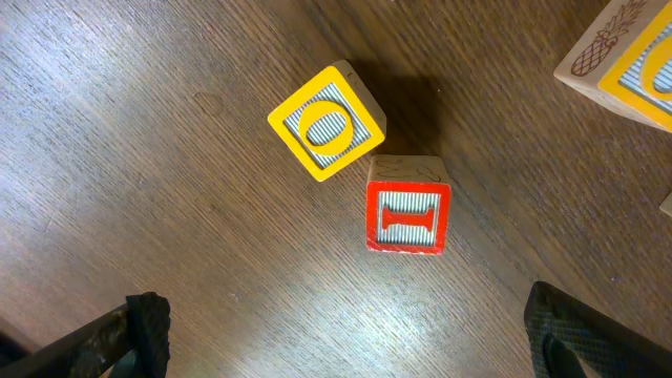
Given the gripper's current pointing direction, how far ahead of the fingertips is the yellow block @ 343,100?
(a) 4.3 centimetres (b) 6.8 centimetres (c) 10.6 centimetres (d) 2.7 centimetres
(a)
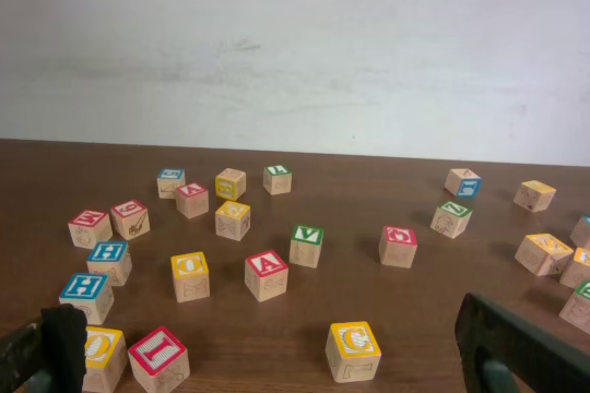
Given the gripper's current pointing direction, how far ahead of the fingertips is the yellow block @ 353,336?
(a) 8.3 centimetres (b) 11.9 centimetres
(b)
